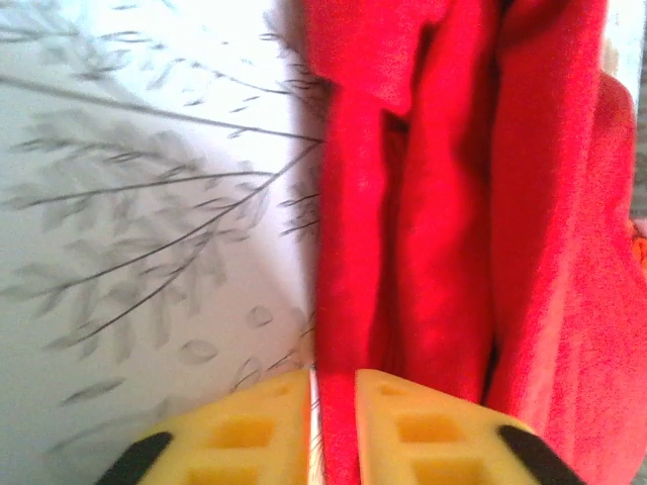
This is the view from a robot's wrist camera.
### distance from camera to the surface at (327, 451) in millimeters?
103 millimeters

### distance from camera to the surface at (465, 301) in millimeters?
90 millimeters

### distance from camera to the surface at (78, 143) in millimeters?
60 millimeters

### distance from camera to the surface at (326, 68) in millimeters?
82 millimeters

